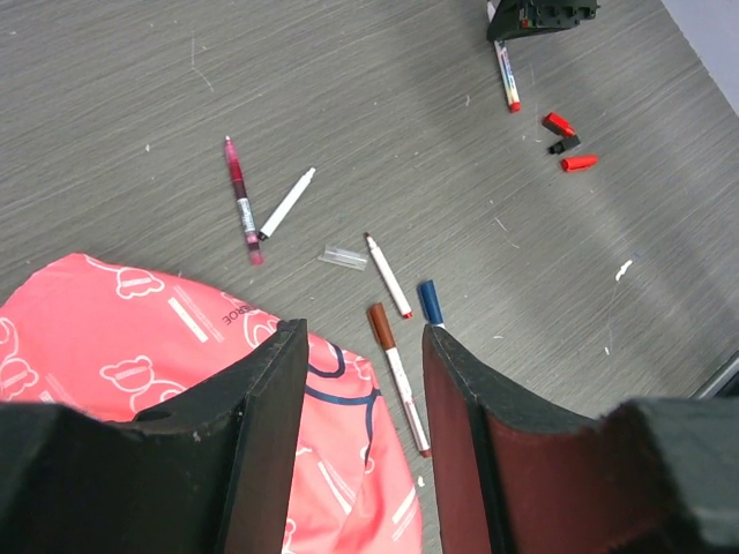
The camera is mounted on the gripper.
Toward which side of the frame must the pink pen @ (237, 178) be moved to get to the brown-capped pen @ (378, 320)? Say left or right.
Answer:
right
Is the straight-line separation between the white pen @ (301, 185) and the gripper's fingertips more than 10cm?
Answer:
yes
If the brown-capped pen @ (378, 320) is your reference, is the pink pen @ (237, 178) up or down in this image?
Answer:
up
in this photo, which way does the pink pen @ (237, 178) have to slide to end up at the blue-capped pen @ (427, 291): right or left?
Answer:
right
